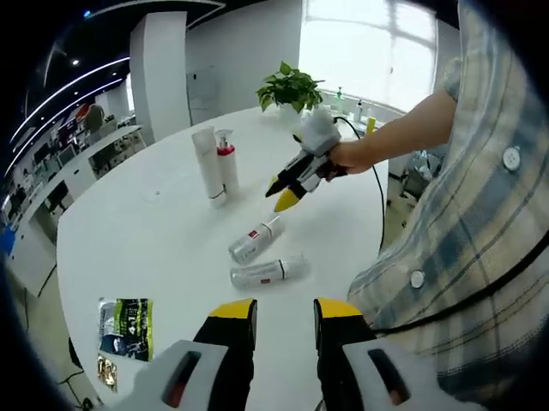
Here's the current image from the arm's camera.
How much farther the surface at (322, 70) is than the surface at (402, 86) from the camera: 34cm.
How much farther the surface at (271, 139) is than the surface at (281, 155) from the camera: 13cm.
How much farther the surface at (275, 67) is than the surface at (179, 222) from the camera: 148cm.
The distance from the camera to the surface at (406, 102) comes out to 146cm.
